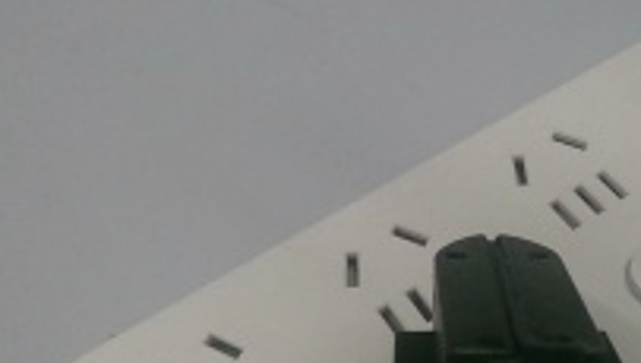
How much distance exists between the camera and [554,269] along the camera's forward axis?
9.2 cm

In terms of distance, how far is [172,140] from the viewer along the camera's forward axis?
0.209 meters

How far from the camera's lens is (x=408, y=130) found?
0.199 metres

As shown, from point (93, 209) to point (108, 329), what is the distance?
0.038 metres

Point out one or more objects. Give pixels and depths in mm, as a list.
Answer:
- power strip (380, 250): 141 mm

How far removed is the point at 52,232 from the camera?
194 millimetres

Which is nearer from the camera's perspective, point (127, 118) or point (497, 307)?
point (497, 307)

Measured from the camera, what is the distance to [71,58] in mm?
236

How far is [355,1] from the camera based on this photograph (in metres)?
0.236

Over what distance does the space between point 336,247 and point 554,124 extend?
58 millimetres

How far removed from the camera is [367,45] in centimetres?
22.2

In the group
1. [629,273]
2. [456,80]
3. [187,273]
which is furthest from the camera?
[456,80]

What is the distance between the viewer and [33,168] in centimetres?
20.9

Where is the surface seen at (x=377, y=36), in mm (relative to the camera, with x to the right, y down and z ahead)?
(19, -46, 224)

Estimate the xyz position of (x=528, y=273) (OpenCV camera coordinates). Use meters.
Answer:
(0.029, 0.013, 0.091)

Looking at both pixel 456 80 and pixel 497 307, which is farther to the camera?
pixel 456 80

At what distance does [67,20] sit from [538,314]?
21.1 centimetres

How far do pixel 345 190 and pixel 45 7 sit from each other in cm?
13.2
